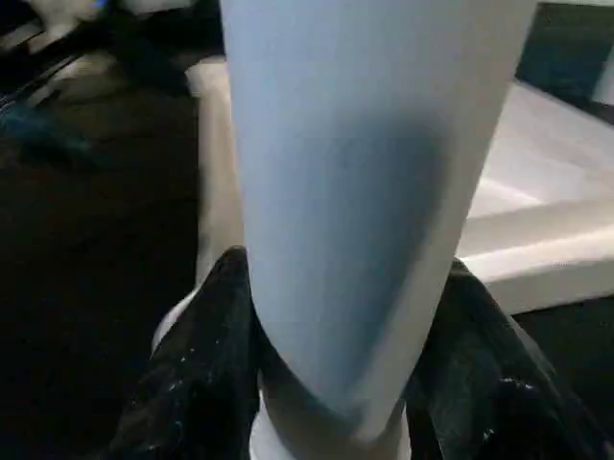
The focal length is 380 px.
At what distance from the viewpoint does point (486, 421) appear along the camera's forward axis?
64 mm

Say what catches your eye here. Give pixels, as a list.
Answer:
- leg (365, 192)

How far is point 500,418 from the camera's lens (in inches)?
2.44

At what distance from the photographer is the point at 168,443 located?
5.0 centimetres

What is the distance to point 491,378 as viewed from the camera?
64 millimetres
